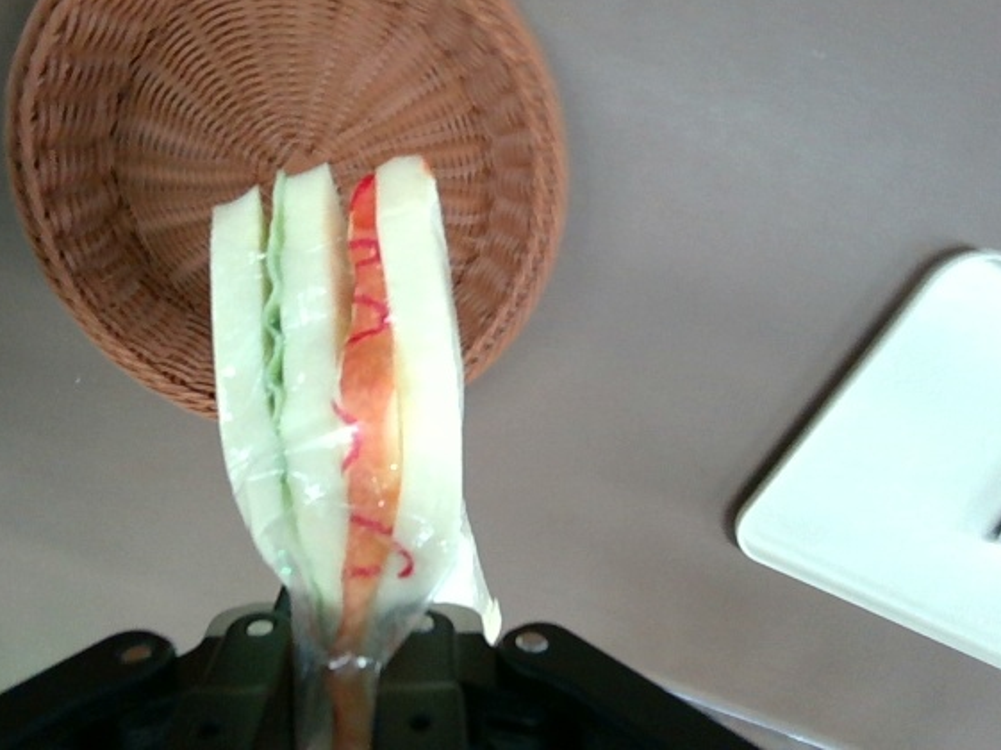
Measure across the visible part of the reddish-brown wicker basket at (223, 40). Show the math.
True span ≈ 28.5 cm
Edges: (13, 178), (556, 103)
Apparent span = √((556 − 13)² + (178 − 103)²) = 548 px
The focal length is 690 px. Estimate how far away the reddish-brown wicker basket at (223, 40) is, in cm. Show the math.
Distance from the camera = focal length × true span / apparent span = 690 × 28.5 / 548 = 35.9 cm
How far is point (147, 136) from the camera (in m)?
0.394
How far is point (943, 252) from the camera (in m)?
0.442
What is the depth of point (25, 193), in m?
0.364
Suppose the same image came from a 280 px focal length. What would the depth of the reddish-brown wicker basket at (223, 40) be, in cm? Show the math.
Distance from the camera = focal length × true span / apparent span = 280 × 28.5 / 548 = 14.6 cm
